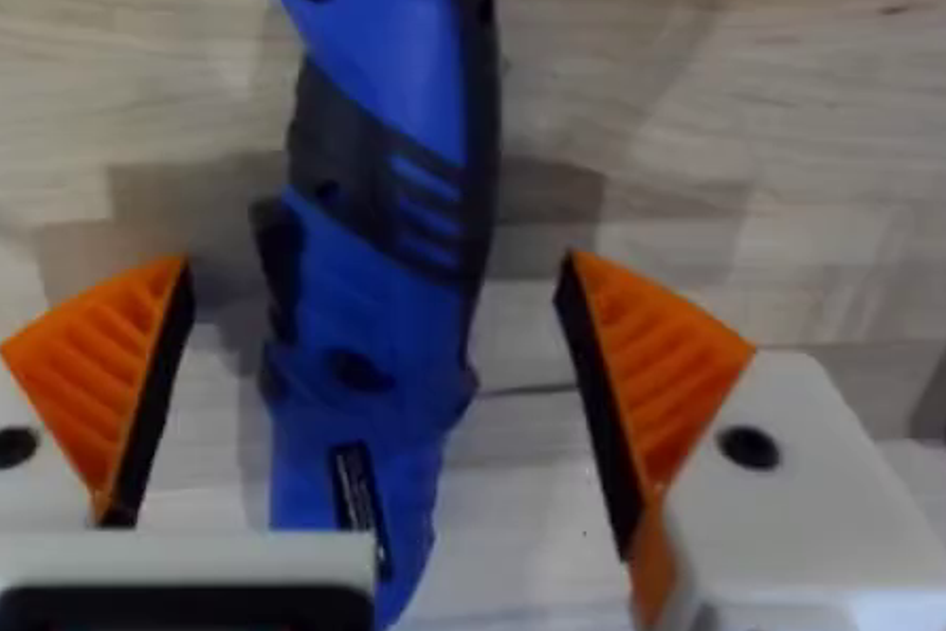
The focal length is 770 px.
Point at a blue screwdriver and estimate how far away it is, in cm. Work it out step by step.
Position in the image: (371, 197)
Edges: (261, 262), (483, 279)
Span in the image = √((483 − 261)² + (279 − 262)²) = 223 px
Real span ≈ 5.0 cm
Distance = focal length × real span ÷ span in the image = 770 × 5.0 ÷ 223 = 17.3 cm
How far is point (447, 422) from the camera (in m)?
0.194
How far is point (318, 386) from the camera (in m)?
0.179
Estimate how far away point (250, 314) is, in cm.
21.3
